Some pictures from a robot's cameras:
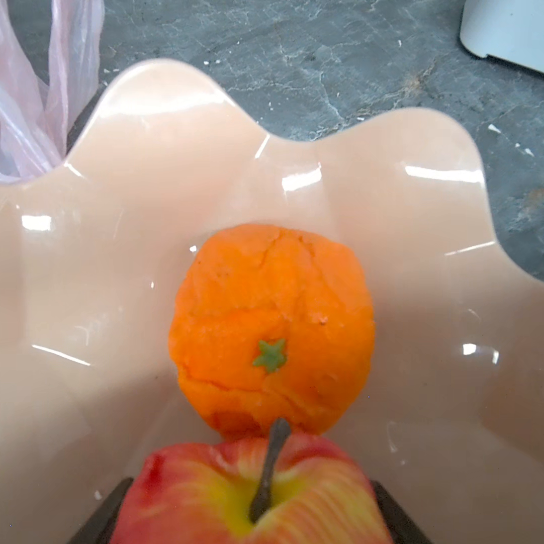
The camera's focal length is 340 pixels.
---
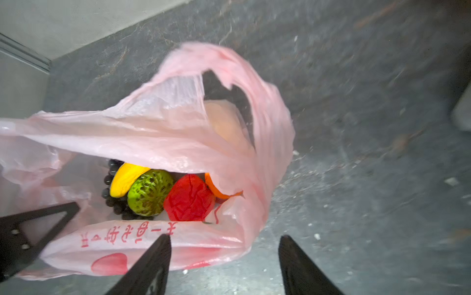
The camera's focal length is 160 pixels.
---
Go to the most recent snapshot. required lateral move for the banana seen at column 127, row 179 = Left.
